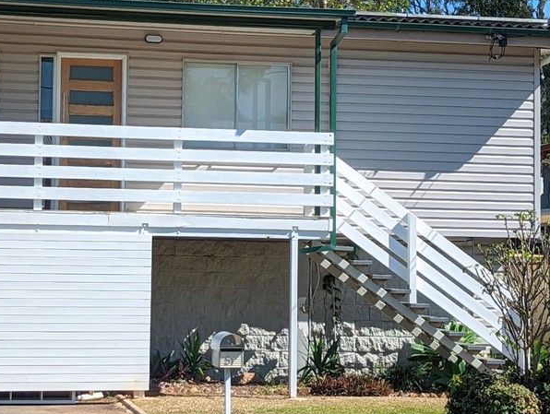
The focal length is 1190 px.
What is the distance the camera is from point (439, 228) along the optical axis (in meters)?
19.6

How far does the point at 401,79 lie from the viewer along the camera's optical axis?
1949 centimetres

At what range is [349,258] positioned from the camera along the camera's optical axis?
60.6 ft

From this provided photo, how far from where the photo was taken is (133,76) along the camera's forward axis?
725 inches

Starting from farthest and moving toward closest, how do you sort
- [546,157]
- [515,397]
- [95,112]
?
[546,157]
[95,112]
[515,397]

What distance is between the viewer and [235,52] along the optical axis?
18632 mm

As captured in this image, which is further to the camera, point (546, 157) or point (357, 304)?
point (546, 157)

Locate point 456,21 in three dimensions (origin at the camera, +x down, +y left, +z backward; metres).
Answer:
(-3.01, -2.94, -19.52)

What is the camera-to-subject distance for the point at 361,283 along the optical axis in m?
17.2

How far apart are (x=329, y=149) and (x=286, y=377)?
3.86 metres

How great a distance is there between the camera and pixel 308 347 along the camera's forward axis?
734 inches

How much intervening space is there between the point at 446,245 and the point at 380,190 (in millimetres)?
1542

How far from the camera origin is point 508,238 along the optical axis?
57.5ft

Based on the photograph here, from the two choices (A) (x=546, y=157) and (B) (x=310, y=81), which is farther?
(A) (x=546, y=157)

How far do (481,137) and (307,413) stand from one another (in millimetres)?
6788

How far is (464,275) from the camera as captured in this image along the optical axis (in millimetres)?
16355

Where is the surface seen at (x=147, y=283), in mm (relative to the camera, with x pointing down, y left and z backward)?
(1056, 1763, -16398)

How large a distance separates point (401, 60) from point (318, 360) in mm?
5049

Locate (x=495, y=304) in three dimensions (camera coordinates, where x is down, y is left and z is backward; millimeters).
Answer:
(1198, -2691, -14774)

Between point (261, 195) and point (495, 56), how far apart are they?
5.42 meters

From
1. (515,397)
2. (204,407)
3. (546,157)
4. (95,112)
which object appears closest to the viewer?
(515,397)

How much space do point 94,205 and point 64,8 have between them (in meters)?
3.52
